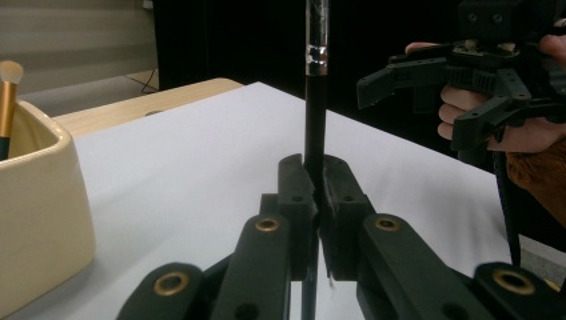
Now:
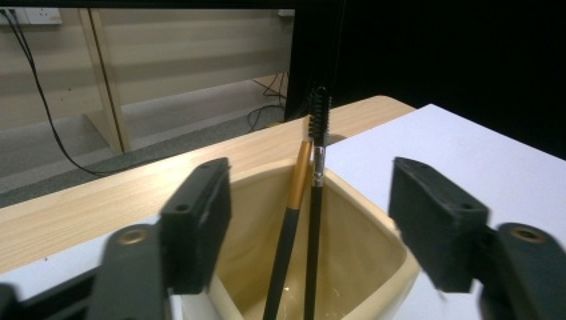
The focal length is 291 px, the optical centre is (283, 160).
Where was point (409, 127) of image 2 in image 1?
[229, 100]
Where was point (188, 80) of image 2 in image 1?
[40, 77]
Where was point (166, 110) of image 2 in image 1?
hidden
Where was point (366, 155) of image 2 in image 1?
[178, 122]
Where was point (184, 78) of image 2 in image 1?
[34, 74]
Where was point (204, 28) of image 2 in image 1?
[52, 18]
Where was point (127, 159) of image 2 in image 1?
out of view
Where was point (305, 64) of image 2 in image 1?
[174, 57]
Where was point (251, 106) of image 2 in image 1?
hidden
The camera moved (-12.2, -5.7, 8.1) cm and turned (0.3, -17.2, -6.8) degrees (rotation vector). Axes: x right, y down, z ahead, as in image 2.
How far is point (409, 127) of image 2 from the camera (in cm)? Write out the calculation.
In image 1: (229, 100)
Lens distortion: small
With the camera's turn undone = (229, 100) rotated by (-0.3, 17.2, 6.8) degrees = (324, 101)
Shift in x = 324 - 409 = -85 px
Pixels from centre = 324 - 283 = 41 px
Depth = (focal length * move right - pixels from centre * move ahead) / shift = (291 * (-12.2) - 41 * 8.1) / (-85) = (-3550.2 - 332.1) / (-85) = -3882.3 / (-85) = 45.7 cm
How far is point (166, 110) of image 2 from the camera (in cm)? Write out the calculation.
In image 1: hidden, so can't triangulate
Estimated depth ≈ 152.1 cm
